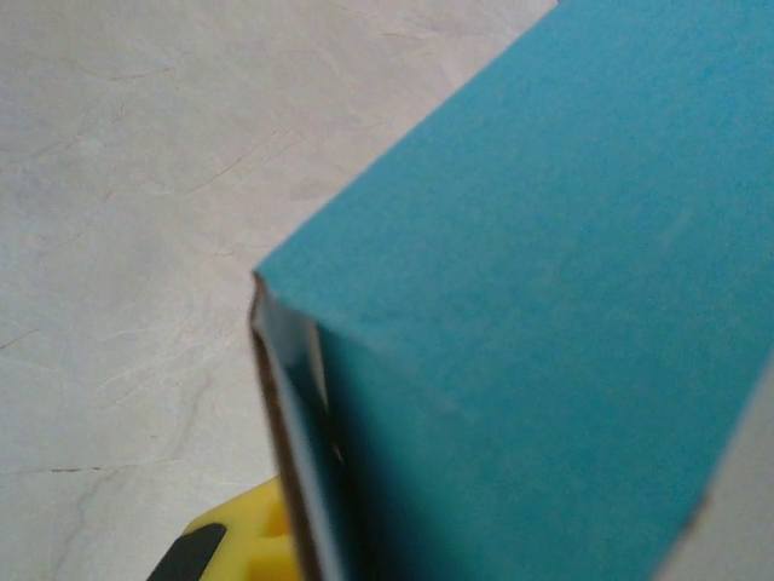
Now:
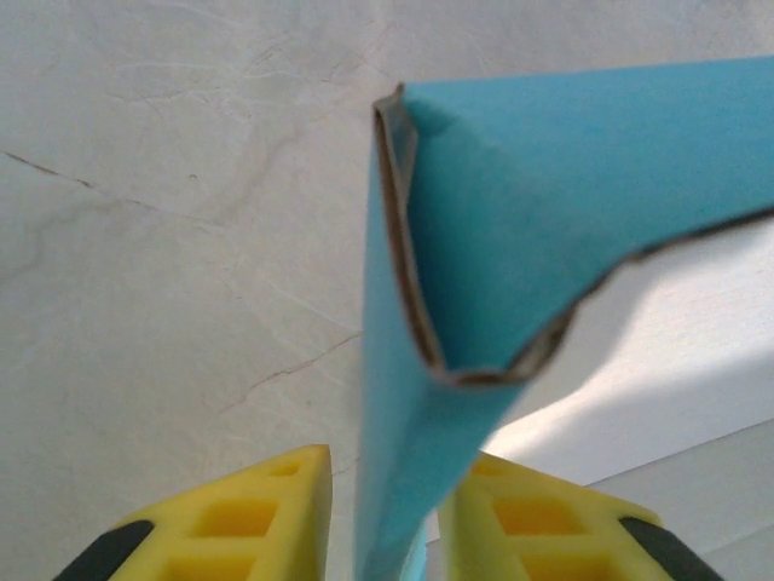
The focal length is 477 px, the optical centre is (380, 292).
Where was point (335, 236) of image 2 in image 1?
[245, 435]
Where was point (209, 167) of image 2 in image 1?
[161, 427]
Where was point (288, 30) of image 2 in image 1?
[187, 315]
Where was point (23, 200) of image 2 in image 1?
[67, 492]
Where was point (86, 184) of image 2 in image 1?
[97, 468]
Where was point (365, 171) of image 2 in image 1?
[255, 385]
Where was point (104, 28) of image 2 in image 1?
[81, 370]
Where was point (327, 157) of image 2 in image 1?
[229, 388]
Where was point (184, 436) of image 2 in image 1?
out of view
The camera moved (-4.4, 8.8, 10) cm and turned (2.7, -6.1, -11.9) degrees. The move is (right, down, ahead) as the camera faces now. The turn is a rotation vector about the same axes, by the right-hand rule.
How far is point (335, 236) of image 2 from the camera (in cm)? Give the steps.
Match in image 1: (245, 435)
Lens distortion: small
With the camera's turn undone = (245, 435) rotated by (-2.7, 6.1, 11.9) degrees = (268, 430)
Parallax in y = 430 − 236 = 194 px
Pixels from centre = 430 − 292 = 138 px
Depth = (focal length × move down − pixels from centre × move ahead) ÷ parallax = (477 × 8.8 − 138 × 10) ÷ 194 = (4197.6 − 1380) ÷ 194 = 2817.6 ÷ 194 = 14.5 cm
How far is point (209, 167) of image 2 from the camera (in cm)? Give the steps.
Match in image 1: (161, 427)
Lens distortion: small
With the camera's turn undone = (161, 427) rotated by (-2.7, 6.1, 11.9) degrees = (193, 403)
Parallax in y = 403 − 167 = 236 px
Pixels from centre = 403 − 292 = 111 px
Depth = (focal length × move down − pixels from centre × move ahead) ÷ parallax = (477 × 8.8 − 111 × 10) ÷ 236 = (4197.6 − 1110) ÷ 236 = 3087.6 ÷ 236 = 13.1 cm
